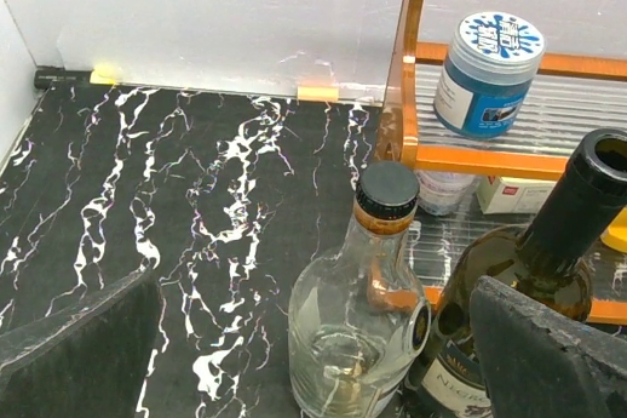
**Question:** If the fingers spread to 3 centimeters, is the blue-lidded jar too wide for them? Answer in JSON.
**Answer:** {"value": true}

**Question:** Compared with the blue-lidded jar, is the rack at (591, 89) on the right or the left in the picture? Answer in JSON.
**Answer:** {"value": "right"}

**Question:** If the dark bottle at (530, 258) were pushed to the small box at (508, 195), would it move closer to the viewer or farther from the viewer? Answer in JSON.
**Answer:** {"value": "farther"}

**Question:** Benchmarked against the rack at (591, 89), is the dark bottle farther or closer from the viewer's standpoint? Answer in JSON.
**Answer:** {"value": "closer"}

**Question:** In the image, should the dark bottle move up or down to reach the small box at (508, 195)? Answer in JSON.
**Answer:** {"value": "up"}

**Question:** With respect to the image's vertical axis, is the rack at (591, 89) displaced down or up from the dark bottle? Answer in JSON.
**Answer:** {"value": "up"}

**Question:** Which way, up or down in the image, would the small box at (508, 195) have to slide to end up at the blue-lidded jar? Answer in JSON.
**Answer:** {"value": "up"}

